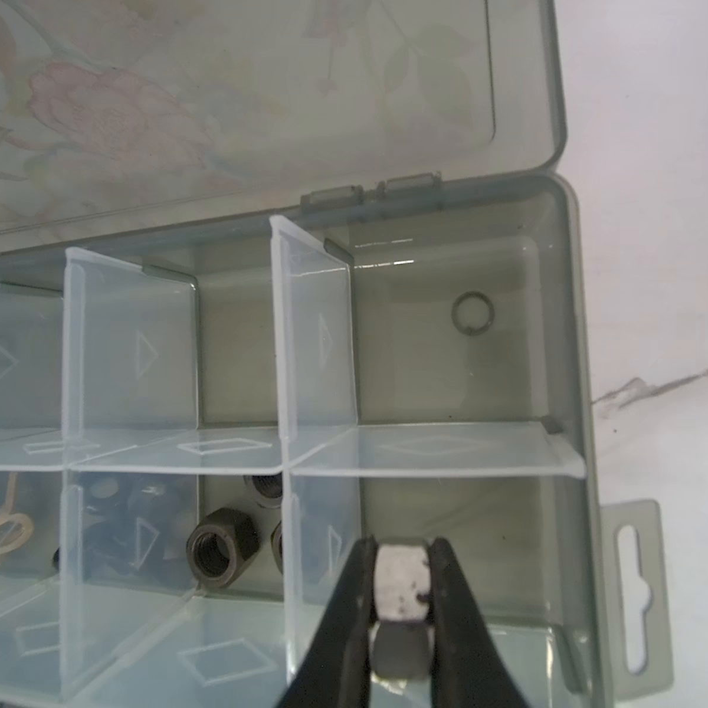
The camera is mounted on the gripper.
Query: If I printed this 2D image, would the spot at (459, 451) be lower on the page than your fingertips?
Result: No.
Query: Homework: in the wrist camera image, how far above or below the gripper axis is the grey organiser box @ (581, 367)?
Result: Just 3.9 cm up.
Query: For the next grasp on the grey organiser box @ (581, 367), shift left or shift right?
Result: Right, as far as I can tell.
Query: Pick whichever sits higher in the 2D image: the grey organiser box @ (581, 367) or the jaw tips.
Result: The grey organiser box @ (581, 367) is higher in the 2D image.
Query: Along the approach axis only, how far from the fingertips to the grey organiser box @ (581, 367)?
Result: 1.9 cm along the approach axis.
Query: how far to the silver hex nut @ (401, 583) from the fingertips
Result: 1.2 cm from the fingertips.
